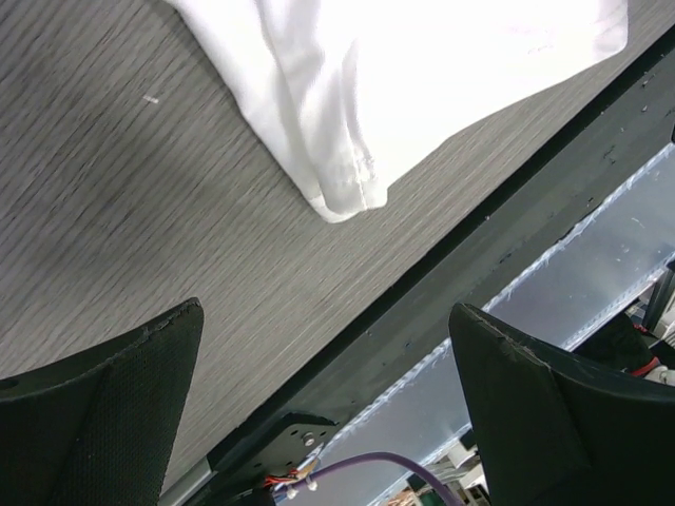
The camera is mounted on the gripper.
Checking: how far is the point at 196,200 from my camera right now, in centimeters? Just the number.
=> 14.6
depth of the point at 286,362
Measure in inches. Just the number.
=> 9.9
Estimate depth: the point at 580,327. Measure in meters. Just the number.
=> 0.602
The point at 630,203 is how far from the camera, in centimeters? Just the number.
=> 36.6
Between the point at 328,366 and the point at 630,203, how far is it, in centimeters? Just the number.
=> 30.5
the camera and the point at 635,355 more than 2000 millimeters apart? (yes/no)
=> no
